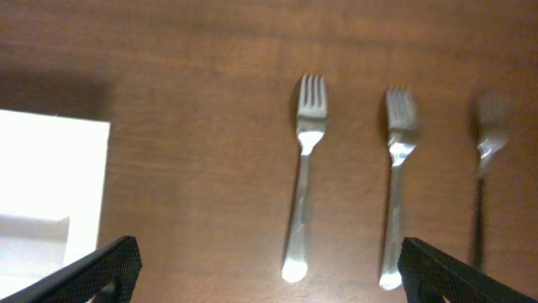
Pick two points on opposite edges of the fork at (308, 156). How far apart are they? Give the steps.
True size ≈ 19.0 cm
Edges: (296, 281), (316, 76)
Apparent size = sqrt((316 - 296)^2 + (281 - 76)^2) = 206 px
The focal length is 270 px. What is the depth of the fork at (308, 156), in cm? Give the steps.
Depth = focal length * true size / apparent size = 270 * 19.0 / 206 = 24.9 cm
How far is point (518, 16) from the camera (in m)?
0.28
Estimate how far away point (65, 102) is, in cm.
24.1
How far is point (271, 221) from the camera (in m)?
0.25
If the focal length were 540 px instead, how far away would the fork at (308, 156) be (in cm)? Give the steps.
Depth = focal length * true size / apparent size = 540 * 19.0 / 206 = 49.8 cm
